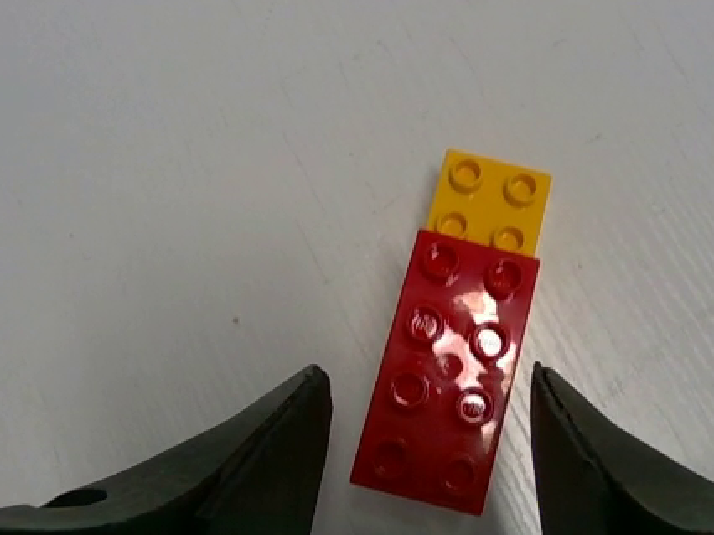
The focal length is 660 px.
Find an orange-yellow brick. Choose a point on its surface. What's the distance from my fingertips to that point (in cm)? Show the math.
Where the fingertips would meet: at (428, 383), depth ≈ 14.9 cm
Orange-yellow brick: at (486, 200), depth ≈ 18.6 cm
Forward = object depth - fingertip depth = 18.6 - 14.9 = 3.7 cm
Right of the fingertips ≈ 1.5 cm
Down from the fingertips ≈ -4.7 cm
Total distance = sqrt(forward^2 + right^2 + down^2) = sqrt(3.7^2 + 1.5^2 + (-4.7)^2) = 6.2 cm
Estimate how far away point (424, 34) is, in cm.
21.7
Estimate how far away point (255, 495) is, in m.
0.10
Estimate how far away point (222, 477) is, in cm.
8.5
